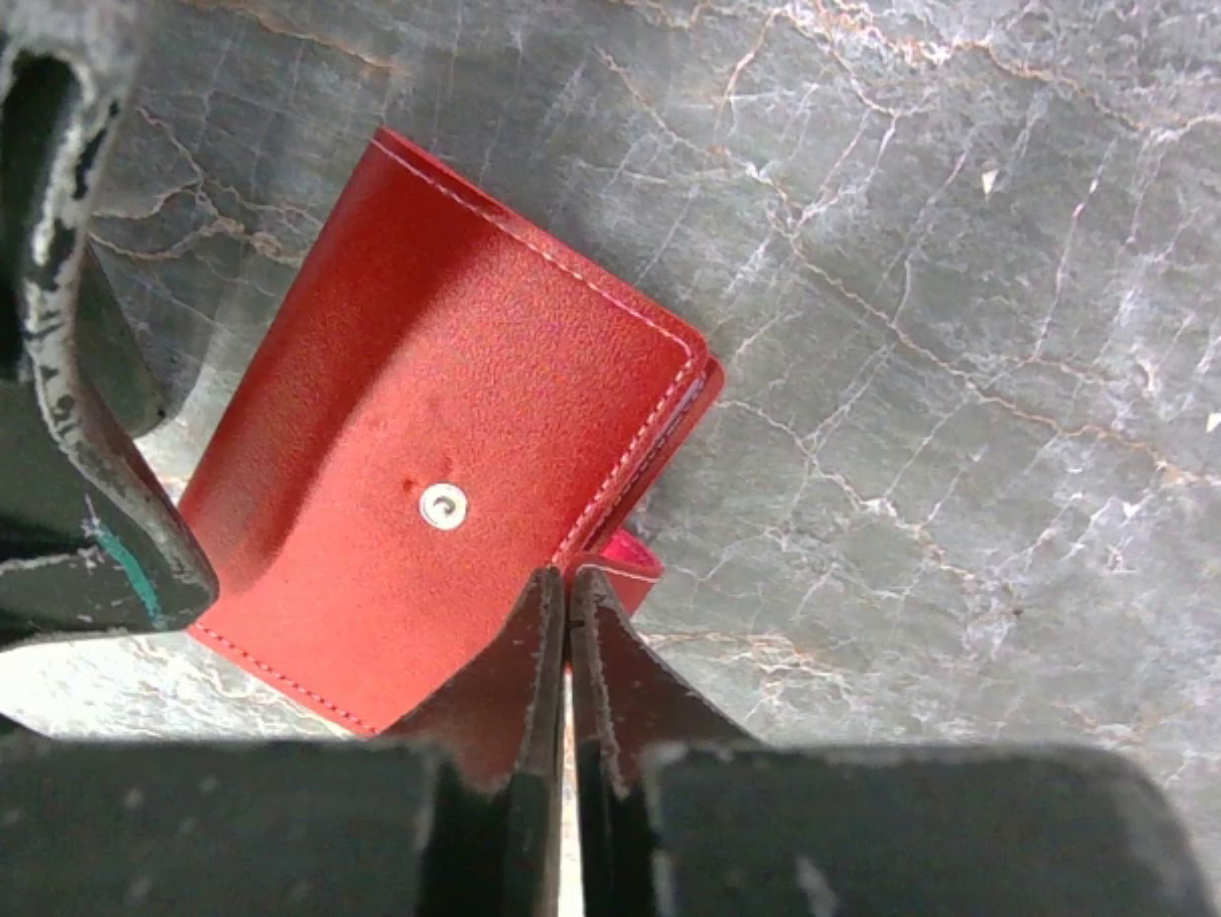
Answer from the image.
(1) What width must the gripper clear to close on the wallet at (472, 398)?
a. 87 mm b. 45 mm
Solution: a.
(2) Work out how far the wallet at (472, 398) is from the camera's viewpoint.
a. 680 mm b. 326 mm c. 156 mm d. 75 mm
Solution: c.
